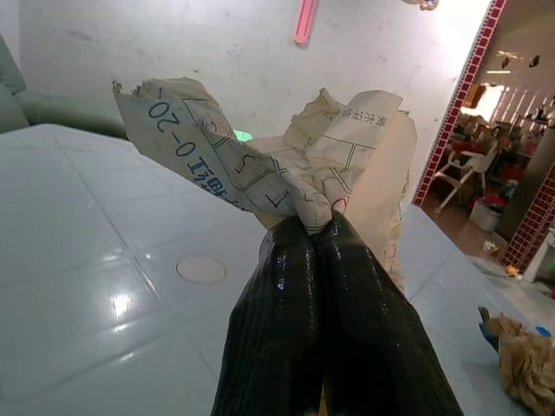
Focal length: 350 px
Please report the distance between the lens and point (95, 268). roughly 32.4 centimetres
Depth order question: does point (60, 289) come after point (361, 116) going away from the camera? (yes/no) yes
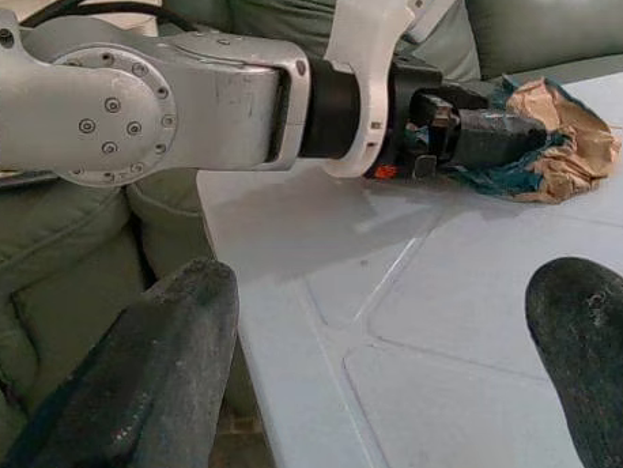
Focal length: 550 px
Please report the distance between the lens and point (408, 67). roughly 28.4 centimetres
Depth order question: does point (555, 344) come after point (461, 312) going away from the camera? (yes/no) no
